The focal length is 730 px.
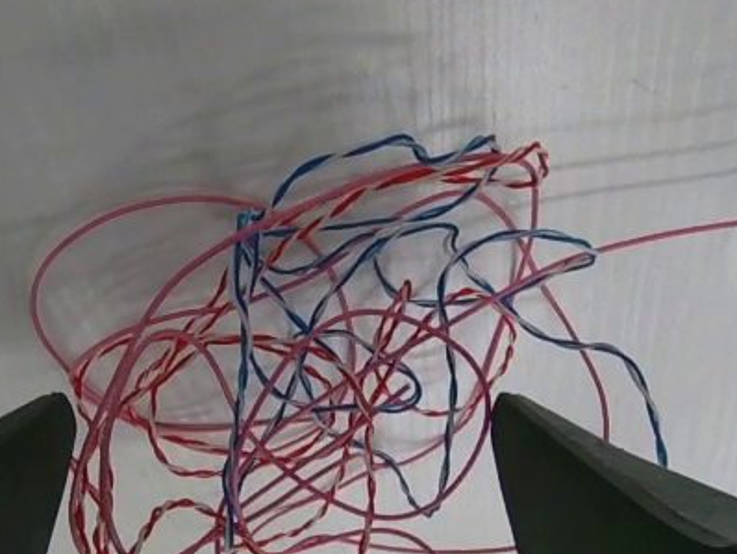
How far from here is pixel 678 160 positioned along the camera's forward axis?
0.172 metres

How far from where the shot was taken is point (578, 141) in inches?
6.37

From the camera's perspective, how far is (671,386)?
0.708 ft

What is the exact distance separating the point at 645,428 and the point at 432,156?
121 millimetres

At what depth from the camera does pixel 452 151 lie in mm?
155

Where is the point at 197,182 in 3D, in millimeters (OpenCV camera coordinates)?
(-35, -19, 143)

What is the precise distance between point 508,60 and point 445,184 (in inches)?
1.07

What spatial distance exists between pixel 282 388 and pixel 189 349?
0.085ft

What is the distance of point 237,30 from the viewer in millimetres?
129

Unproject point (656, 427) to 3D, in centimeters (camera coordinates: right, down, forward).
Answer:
(8.4, 4.5, 22.4)

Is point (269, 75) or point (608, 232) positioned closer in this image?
point (269, 75)

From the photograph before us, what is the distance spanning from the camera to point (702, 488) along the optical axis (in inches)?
3.89

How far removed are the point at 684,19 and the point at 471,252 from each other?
0.061 m

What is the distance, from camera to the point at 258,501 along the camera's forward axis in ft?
0.646

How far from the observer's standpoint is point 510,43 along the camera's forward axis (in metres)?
0.145

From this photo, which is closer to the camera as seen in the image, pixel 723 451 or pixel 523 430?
pixel 523 430

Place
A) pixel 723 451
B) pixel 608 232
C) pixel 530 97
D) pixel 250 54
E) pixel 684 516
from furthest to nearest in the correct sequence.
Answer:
pixel 723 451 → pixel 608 232 → pixel 530 97 → pixel 250 54 → pixel 684 516

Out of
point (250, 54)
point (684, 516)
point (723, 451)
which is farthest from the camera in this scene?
point (723, 451)

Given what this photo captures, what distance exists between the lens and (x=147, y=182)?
140 millimetres

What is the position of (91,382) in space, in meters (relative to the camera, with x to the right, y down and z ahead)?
(-0.065, 0.025, 0.162)

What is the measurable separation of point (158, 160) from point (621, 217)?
106 millimetres

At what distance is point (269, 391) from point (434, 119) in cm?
7.1

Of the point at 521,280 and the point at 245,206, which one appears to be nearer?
the point at 245,206
